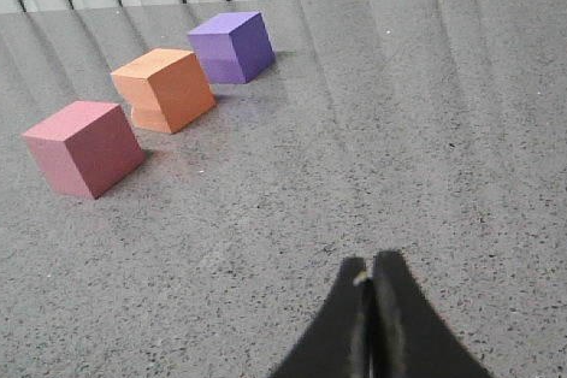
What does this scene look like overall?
Pink-red, orange and purple blocks sit in a diagonal row at the upper left of a grey speckled surface. The rest of the surface is mostly empty. Dark, blurry gripper fingers reach in from the bottom of the view.
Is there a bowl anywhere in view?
No, there isn't.
Tell me the distance from the viewpoint to the pink-red cube seen at (86,147).
486 millimetres.
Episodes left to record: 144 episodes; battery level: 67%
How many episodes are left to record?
144 episodes
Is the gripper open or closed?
Closed, or very nearly so.
